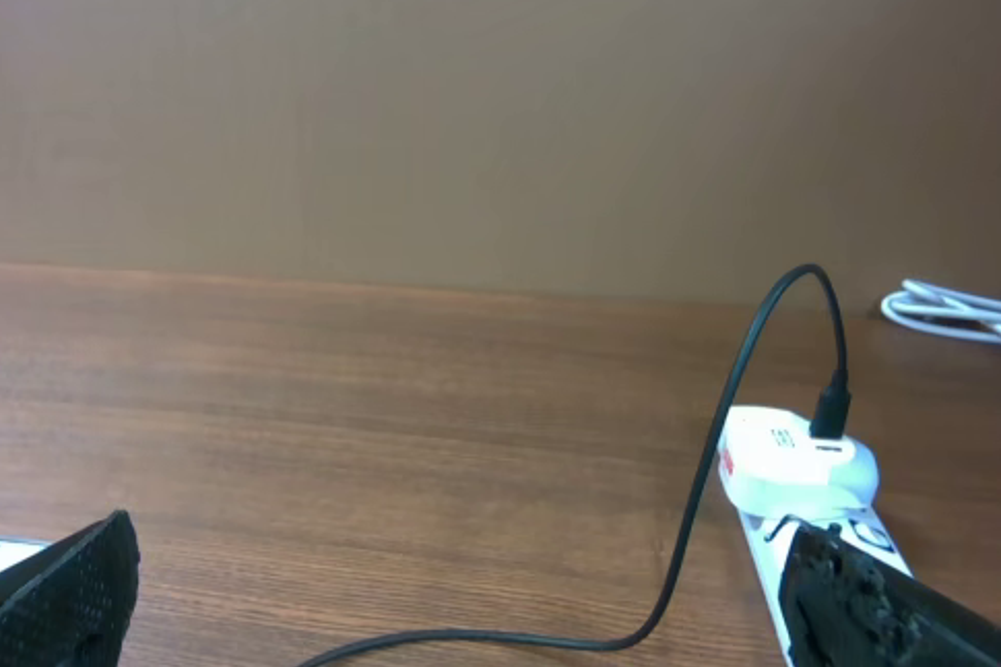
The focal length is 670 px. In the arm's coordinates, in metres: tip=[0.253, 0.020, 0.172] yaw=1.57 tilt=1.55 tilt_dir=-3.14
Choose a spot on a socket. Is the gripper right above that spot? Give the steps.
Socket: at (799, 465)
Where the gripper would land: below the picture
Error right in the picture ≈ 0.165 m
Error up in the picture ≈ 0.191 m
Picture right, in the arm's axes = (cos(yaw), sin(yaw)) = (cos(1.57), sin(1.57)) = (0.001, 1.000)
Picture up, in the arm's axes = (-sin(yaw), cos(yaw)) = (-1.000, 0.001)
Move = error right × picture right + error up × picture up = 0.165 × (0.001, 1.000) + 0.191 × (-1.000, 0.001) = (-0.191, 0.165) m
Target = tip + move = (0.253, 0.020) + (-0.191, 0.165) = (0.062, 0.185) m
Length of the move = √((-0.191)² + 0.165²) = 0.252 m
Lined up (within 0.02 m)? 0.252 ≥ 0.02, so no
